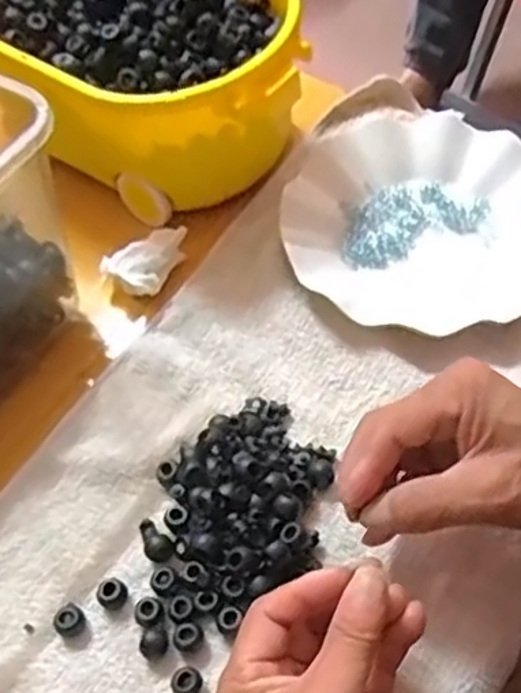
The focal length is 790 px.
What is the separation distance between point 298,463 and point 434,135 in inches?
10.68

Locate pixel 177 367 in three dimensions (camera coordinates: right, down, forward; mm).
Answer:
(-49, 16, 501)

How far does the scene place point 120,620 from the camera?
0.408m

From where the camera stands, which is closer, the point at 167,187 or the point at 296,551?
the point at 296,551

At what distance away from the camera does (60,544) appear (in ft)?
1.442

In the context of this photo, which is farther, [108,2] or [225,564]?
[108,2]

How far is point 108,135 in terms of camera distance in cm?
52.9

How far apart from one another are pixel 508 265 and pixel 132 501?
27.3cm

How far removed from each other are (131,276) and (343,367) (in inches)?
5.72

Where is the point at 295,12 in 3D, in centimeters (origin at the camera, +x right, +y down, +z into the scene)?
(2.5, -20.1, 53.3)

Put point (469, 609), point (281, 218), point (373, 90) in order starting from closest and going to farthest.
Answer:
1. point (469, 609)
2. point (281, 218)
3. point (373, 90)

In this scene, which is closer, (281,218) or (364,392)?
(364,392)

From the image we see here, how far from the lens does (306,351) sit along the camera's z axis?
0.501m

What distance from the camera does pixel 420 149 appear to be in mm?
579

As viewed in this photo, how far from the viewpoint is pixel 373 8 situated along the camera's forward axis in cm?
182.8

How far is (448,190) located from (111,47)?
0.776 ft

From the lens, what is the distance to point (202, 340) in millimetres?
509

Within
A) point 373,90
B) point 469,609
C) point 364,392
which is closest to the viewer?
point 469,609

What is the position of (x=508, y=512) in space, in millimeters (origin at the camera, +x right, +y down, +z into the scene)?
(108, 72, 330)

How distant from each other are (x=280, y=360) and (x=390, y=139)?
19.3 centimetres

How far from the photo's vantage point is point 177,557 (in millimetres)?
419

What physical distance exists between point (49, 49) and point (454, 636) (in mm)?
447

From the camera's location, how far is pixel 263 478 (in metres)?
0.427
